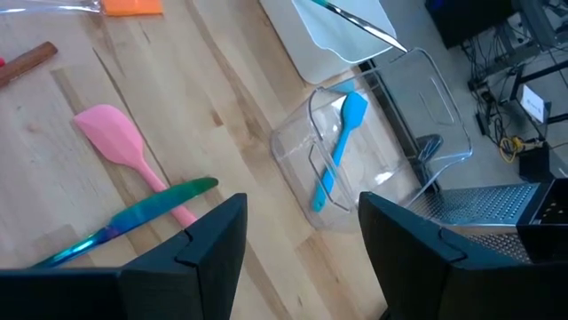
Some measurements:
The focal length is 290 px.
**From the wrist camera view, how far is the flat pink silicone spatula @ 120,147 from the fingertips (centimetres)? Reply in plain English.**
Approximately 23.9 cm.

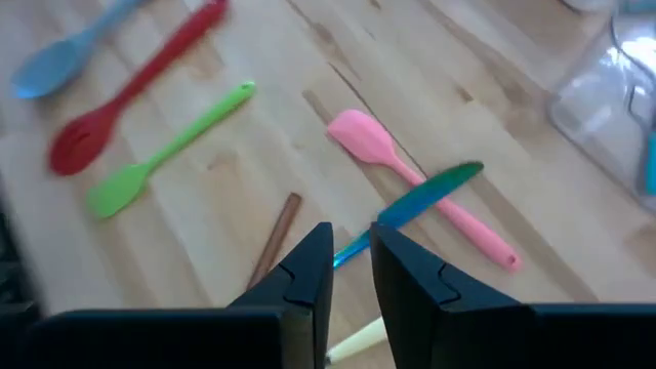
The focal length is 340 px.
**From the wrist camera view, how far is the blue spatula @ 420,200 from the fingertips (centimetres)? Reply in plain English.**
Approximately 19.5 cm.

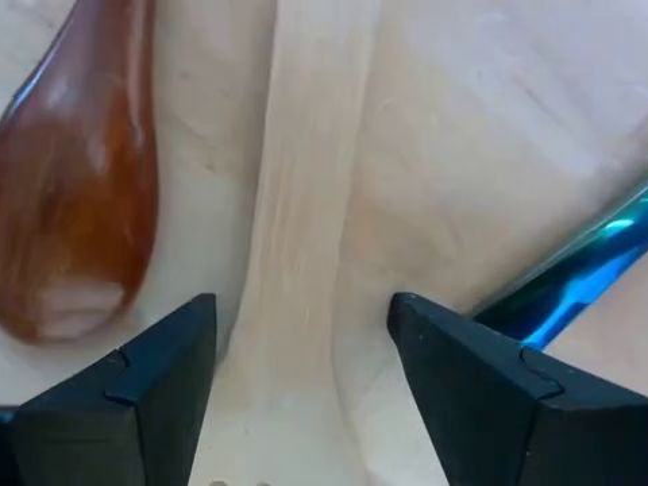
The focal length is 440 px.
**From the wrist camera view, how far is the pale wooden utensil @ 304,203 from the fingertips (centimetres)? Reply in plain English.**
Approximately 3.0 cm.

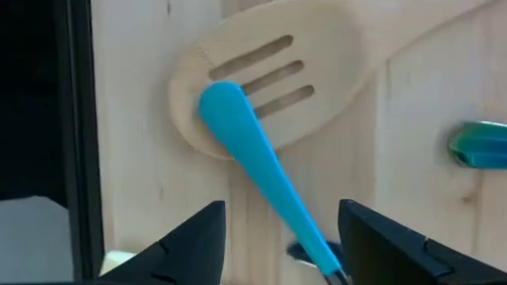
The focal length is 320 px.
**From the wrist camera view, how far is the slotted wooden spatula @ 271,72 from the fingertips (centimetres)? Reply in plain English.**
Approximately 7.1 cm.

